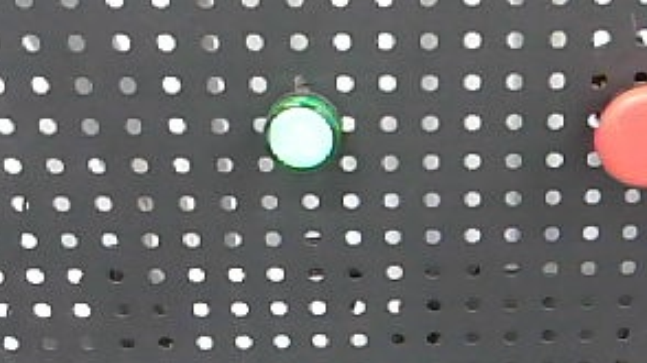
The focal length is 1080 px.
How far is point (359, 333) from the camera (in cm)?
44.9
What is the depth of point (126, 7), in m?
0.387
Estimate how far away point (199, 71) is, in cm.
39.6
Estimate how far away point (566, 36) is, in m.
0.395
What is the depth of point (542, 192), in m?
0.424
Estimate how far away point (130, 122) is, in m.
0.404
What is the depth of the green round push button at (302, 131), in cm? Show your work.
Real size ≈ 2.8 cm
Endpoints: (275, 158), (330, 104)
Size in the image = √((330 - 275)² + (158 - 104)²) = 77 px
Depth = focal length × real size / size in the image = 1080 × 2.8 / 77 = 39.3 cm
